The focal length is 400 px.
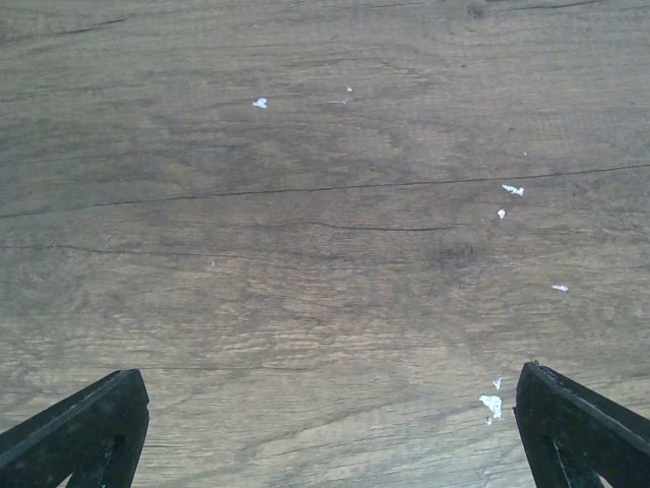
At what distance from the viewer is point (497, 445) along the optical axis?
0.234 m

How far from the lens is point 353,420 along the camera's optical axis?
0.774ft

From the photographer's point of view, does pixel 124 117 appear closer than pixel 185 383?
No

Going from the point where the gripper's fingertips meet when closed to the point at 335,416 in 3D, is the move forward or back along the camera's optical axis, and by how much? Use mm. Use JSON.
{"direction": "forward", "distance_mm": 141}

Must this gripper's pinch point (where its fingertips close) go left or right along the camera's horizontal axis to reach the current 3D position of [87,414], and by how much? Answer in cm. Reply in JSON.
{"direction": "left", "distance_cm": 4.5}

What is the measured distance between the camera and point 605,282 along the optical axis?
25.7 cm

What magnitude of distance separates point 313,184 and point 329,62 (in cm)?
9.5

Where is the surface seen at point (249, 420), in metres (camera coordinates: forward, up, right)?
(0.234, -0.102, -0.047)

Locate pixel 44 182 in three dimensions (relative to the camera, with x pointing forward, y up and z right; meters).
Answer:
(0.263, 0.043, -0.190)

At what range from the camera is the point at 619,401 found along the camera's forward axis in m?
0.241

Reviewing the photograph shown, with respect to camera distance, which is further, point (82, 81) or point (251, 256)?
point (82, 81)

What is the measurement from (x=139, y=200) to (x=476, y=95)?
0.805 feet

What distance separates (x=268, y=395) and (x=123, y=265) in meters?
0.123

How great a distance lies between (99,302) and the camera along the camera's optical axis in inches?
9.72

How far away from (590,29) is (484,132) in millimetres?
124

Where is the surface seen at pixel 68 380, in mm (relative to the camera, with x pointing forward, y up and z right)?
(237, -80, -157)

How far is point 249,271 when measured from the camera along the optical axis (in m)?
0.253

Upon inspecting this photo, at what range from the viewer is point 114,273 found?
0.251 m

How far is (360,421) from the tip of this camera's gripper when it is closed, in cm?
15.8

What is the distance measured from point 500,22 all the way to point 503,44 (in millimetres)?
19

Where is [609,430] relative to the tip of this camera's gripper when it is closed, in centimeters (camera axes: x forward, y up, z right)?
(-3.1, 0.5, 4.5)

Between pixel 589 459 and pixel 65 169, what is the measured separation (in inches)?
12.22

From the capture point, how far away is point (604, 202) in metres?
0.269

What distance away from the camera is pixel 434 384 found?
0.241 metres

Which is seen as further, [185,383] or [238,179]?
[238,179]
